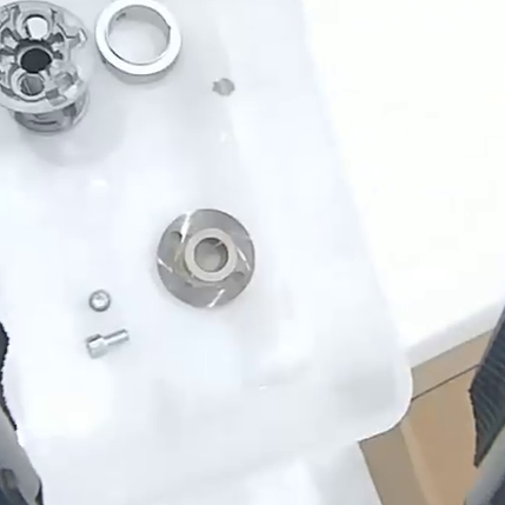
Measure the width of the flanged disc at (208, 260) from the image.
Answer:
About 5.4 centimeters.
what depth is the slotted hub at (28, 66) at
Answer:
It's about 27.7 centimeters away.
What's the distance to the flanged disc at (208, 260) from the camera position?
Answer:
32.1 centimeters, roughly.
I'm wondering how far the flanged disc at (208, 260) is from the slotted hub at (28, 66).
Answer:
They're about 13.7 centimeters apart.
